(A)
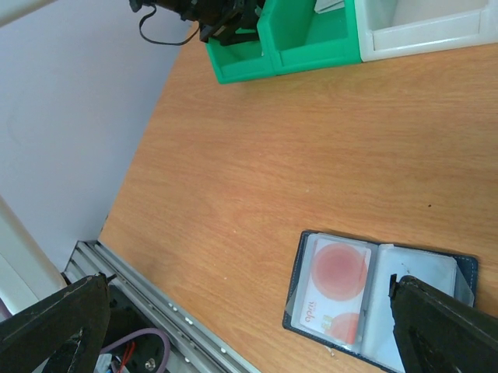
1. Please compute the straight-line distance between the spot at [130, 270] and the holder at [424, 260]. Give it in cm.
approximately 46.1 centimetres
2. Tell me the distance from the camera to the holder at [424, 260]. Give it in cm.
approximately 25.0 centimetres
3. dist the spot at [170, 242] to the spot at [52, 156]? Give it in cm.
approximately 34.9 centimetres
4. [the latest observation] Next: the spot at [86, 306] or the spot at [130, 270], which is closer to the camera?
the spot at [86, 306]
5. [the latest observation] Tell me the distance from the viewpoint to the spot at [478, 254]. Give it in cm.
approximately 23.7 centimetres
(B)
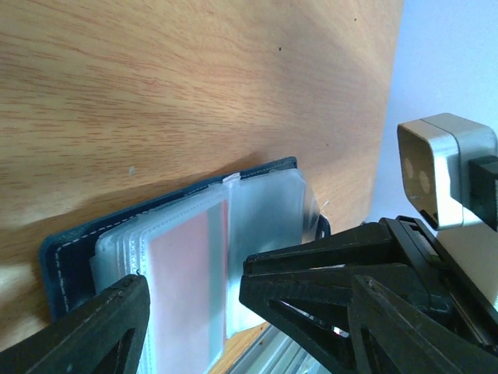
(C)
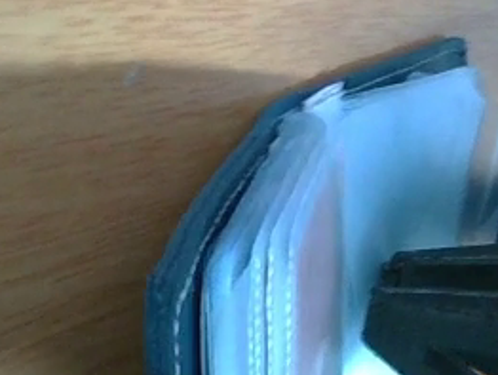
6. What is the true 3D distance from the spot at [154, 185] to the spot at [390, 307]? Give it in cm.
approximately 6.8 centimetres
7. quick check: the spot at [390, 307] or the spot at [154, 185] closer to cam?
the spot at [154, 185]
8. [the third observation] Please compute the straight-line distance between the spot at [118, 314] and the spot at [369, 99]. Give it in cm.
approximately 7.4 centimetres
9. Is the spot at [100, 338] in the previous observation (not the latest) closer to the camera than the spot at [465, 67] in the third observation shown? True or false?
true
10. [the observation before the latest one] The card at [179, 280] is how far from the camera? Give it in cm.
approximately 11.6 centimetres
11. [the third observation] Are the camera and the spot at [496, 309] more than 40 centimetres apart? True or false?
false
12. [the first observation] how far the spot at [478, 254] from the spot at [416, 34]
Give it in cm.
approximately 21.3 centimetres
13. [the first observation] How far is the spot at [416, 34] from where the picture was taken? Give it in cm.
approximately 29.9 centimetres
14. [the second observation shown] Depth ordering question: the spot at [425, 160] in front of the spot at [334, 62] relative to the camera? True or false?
true
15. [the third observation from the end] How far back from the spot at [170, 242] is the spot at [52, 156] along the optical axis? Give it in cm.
approximately 14.2 centimetres
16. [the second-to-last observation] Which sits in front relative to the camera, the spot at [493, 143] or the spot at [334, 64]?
the spot at [493, 143]
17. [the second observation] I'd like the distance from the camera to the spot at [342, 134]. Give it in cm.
approximately 35.4 centimetres
